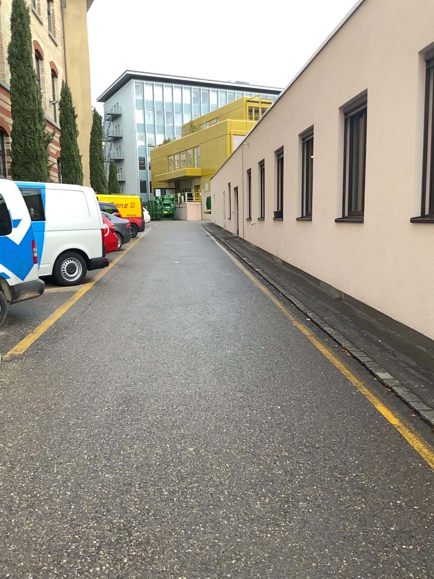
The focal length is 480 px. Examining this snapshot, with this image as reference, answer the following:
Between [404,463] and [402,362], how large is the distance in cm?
189

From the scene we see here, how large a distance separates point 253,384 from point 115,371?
1.26m

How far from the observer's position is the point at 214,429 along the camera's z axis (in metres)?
3.31

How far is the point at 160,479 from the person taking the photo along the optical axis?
272 cm

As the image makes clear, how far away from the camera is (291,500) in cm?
255

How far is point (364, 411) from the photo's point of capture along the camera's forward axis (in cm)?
365

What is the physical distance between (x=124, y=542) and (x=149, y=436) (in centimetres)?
99

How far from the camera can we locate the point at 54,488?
2.62 m

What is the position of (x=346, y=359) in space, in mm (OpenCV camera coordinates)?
(1301, 766, 4820)

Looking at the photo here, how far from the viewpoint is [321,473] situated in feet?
9.25

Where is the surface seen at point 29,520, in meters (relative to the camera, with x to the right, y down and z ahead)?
(-0.92, 1.16, 2.36)

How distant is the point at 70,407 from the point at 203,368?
50.5 inches

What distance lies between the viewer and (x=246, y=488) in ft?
8.67

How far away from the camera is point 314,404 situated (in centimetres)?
375

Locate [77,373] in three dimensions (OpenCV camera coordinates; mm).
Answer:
(-1244, 804, 4297)

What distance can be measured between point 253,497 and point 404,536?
754 mm

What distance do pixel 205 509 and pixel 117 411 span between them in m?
1.31

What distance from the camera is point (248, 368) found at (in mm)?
4438
